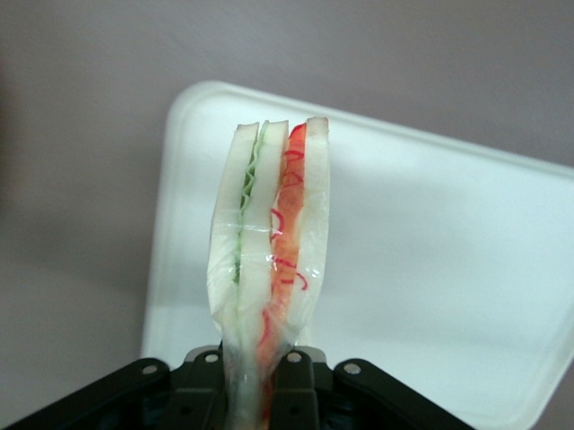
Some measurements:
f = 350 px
(1) From where this photo was taken, how far away is the tray @ x=430, y=287? Roughly is fine.
Solution: 30 centimeters
(2) I'm trying to figure out if the surface at x=71, y=216 or the sandwich @ x=272, y=260 is closer to the camera. Which?
Solution: the sandwich @ x=272, y=260
(3) Depth-wise, which is further back, the surface at x=295, y=92 or the surface at x=284, y=200?
Solution: the surface at x=295, y=92
